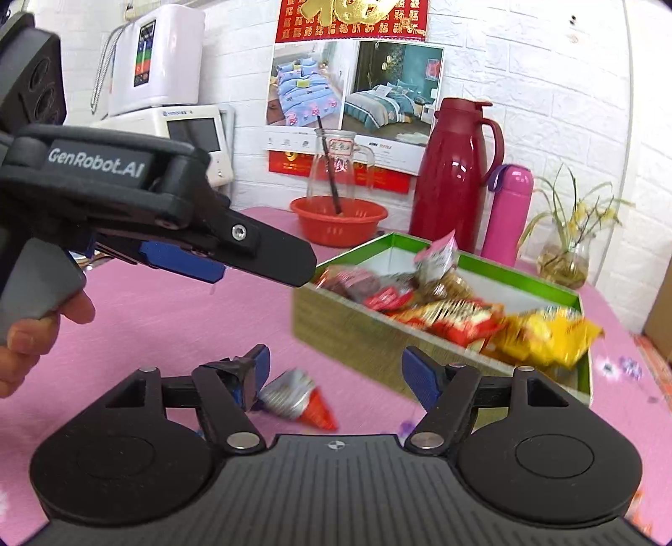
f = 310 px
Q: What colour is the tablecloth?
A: The tablecloth is pink.
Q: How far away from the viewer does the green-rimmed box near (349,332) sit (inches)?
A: 10.4 in
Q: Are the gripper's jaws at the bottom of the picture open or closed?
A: Open
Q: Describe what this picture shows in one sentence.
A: A black gripper reaches over a pink-covered table towards a small wrapped item and a box of snack packets, with a red jug, a pink bottle, a glass pitcher in a red basin and a plant in a glass vase behind, while a hand holds another gripper at the left.
